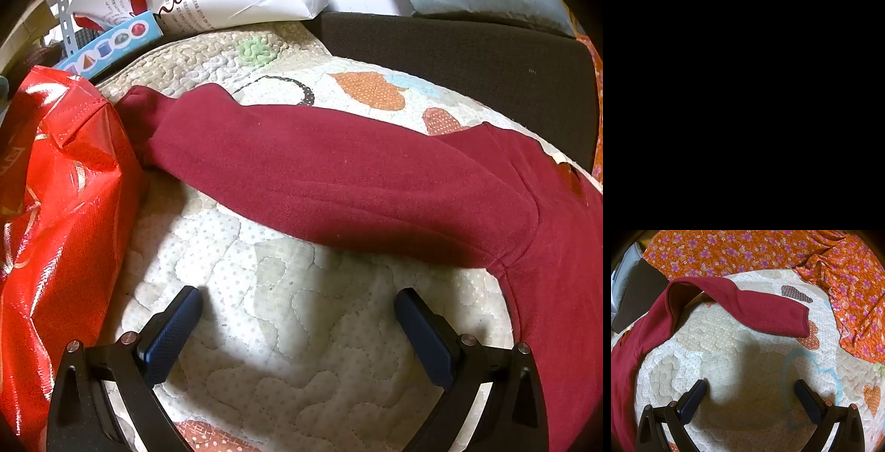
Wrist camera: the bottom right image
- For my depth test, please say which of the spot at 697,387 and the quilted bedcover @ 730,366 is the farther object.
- That's the quilted bedcover @ 730,366.
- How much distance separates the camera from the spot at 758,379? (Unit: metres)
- I'd say 0.096 metres.
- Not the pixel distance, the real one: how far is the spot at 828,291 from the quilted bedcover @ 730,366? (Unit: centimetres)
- About 27.8 centimetres.
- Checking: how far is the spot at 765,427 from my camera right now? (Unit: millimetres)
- Around 73 millimetres.
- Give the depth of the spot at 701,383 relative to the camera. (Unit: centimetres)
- The spot at 701,383 sits about 8.5 centimetres away.
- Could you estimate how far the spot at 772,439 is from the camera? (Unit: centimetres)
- The spot at 772,439 sits about 6.6 centimetres away.
